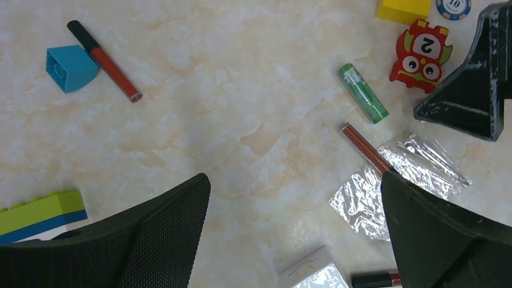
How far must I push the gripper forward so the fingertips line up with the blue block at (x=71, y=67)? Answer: Roughly 15.5 cm
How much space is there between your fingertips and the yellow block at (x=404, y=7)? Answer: Roughly 25.1 cm
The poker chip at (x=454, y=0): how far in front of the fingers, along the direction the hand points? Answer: Roughly 25.6 cm
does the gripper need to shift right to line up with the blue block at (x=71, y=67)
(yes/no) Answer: No
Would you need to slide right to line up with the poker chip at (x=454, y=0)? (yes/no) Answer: Yes
